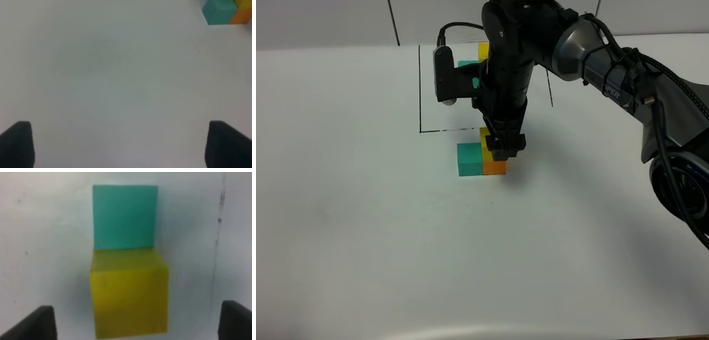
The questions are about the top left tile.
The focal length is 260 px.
Measured against the claw, the blocks @ [219, 9] lies right.
The blocks @ [219, 9] lies ahead of the gripper tips, along the gripper axis, by 14 in.
